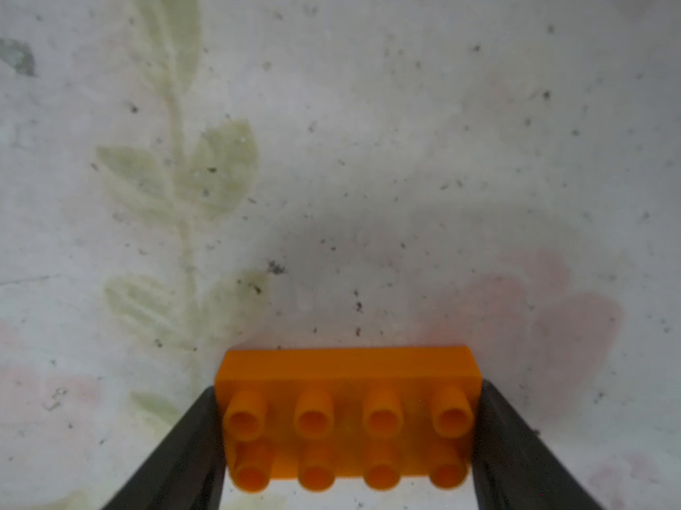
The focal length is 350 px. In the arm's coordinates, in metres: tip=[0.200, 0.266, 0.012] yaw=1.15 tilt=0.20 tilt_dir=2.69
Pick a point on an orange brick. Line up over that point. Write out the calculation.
Orange brick: pixel (345, 440)
Where the gripper would land: (345, 404)
Offset right in the image: about 0.000 m
Offset up in the image: about -0.002 m
Image right, in the arm's axes = (cos(yaw), sin(yaw)) = (cos(1.15), sin(1.15)) = (0.408, 0.913)
Image up, in the arm's axes = (-sin(yaw), cos(yaw)) = (-0.913, 0.408)
Move = offset right * image right + offset up * image up = 0.000 * (0.408, 0.913) + (-0.002) * (-0.913, 0.408) = (0.002, -0.001) m
Target = tip + move = (0.200, 0.266) + (0.002, -0.001) = (0.202, 0.265) m
Distance to move = sqrt(0.002^2 + (-0.001)^2) = 0.002 m
Lined up to begin with (within 0.02 m)? 0.002 < 0.02, so yes
